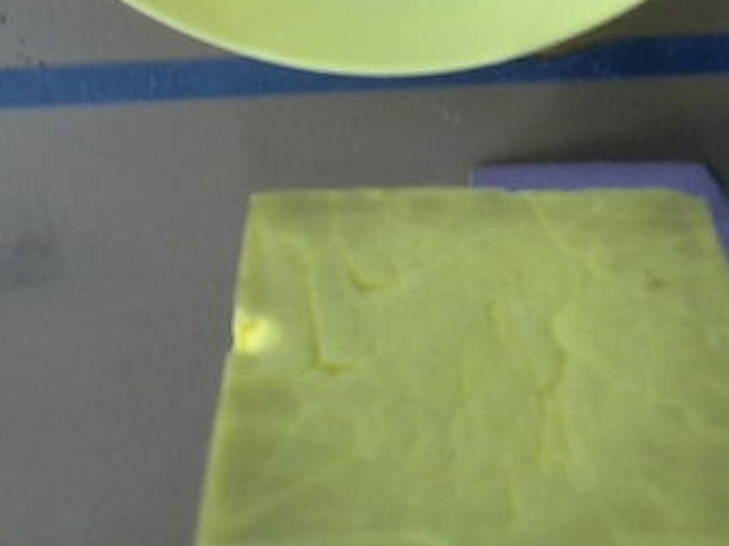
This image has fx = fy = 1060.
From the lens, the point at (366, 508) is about 3.9 inches away.
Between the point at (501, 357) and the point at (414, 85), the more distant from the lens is the point at (414, 85).
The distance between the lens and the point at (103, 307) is 10.8 inches.
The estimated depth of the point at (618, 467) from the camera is 4.0 inches.
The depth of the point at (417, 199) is 5.3 inches.
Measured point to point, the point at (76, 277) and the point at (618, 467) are 7.6 inches apart.
